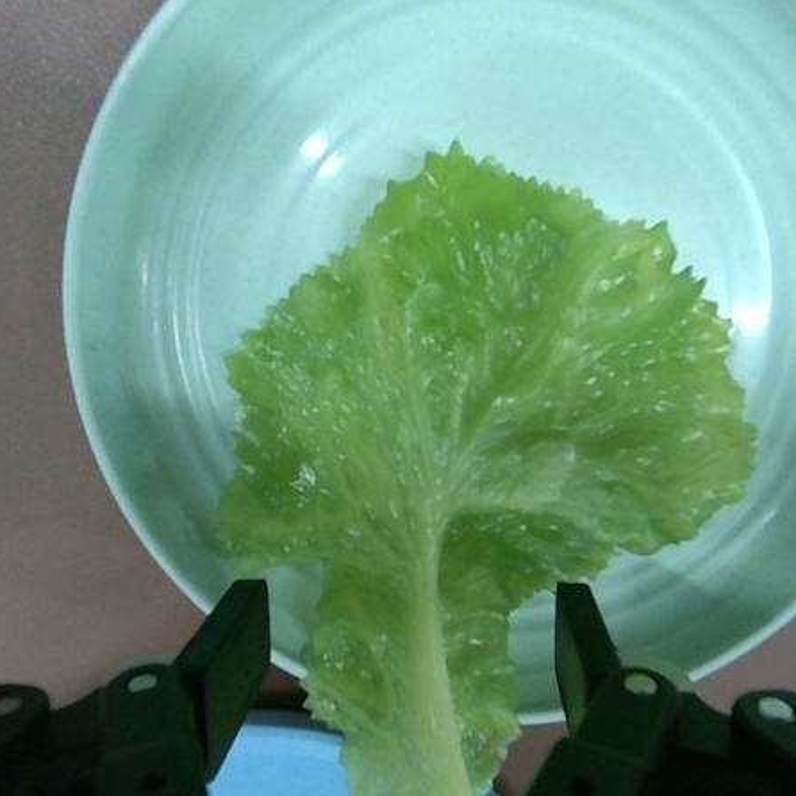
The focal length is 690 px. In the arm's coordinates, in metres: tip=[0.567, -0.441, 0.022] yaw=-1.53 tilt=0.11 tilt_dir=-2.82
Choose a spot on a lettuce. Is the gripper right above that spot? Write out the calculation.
Lettuce: pixel (484, 457)
Where the gripper would land: (410, 636)
Offset right in the picture ~ 0.019 m
Offset up in the picture ~ 0.045 m
Picture right, in the arm's axes = (cos(yaw), sin(yaw)) = (cos(-1.53), sin(-1.53)) = (0.041, -0.999)
Picture up, in the arm's axes = (-sin(yaw), cos(yaw)) = (0.999, 0.041)
Move = offset right * picture right + offset up * picture up = 0.019 * (0.041, -0.999) + 0.045 * (0.999, 0.041) = (0.046, -0.017) m
New position = tip + move = (0.567, -0.441) + (0.046, -0.017) = (0.613, -0.458) m
Distance to move = sqrt(0.046**2 + (-0.017)**2) = 0.049 m
Lined up (within 0.02 m)? 0.049 >= 0.02, so no
